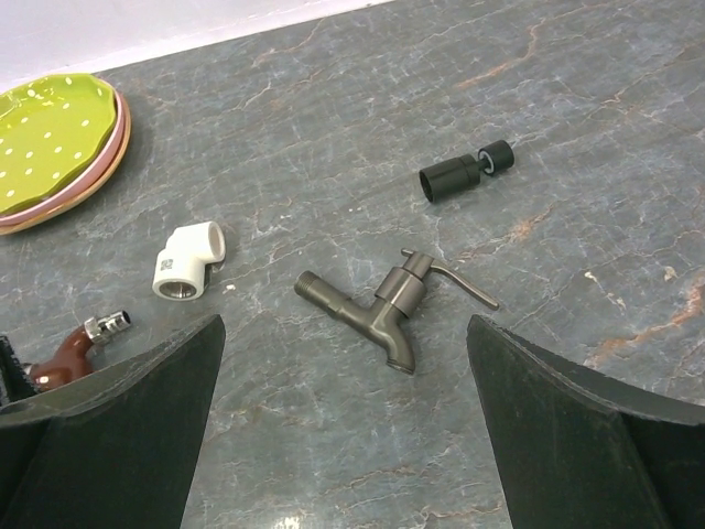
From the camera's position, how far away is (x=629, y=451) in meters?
0.064

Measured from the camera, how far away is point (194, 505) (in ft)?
0.897

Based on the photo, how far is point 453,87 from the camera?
0.404 meters

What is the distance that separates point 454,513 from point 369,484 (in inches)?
1.99

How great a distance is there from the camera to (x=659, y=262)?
28.3cm

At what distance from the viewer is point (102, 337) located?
13.36 inches

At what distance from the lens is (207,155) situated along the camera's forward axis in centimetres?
43.2

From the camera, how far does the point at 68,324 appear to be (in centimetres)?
36.7

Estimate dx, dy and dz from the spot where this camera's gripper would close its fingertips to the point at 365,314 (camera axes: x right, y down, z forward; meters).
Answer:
(0.012, 0.013, 0.143)

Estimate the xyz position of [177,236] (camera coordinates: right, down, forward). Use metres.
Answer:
(-0.138, -0.023, 0.343)

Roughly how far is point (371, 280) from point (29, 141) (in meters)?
0.406

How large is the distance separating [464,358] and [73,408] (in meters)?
0.243

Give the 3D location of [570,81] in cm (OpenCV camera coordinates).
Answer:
(19.4, -16.3, 37.7)

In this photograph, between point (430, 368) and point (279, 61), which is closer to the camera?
point (430, 368)

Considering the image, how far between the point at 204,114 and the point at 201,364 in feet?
1.335

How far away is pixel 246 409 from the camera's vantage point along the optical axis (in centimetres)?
29.7

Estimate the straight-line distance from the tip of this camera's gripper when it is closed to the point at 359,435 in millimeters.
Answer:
151

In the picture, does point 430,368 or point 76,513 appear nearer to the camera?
point 76,513

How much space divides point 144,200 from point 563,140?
0.384 metres

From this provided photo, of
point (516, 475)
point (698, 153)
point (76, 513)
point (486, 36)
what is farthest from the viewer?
point (486, 36)

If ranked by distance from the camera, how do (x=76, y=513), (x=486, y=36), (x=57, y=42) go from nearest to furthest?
(x=76, y=513) → (x=486, y=36) → (x=57, y=42)

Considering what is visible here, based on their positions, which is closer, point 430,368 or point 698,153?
point 430,368

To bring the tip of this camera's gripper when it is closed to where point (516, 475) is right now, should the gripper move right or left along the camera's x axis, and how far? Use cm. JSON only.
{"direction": "right", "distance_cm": 4.4}

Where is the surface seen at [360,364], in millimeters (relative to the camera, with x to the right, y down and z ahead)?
(7, 67, 295)

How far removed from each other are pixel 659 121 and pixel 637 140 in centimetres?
2.6

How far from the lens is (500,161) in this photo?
12.93 inches

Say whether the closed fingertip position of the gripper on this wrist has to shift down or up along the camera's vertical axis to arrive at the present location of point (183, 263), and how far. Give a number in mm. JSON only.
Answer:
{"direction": "up", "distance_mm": 22}
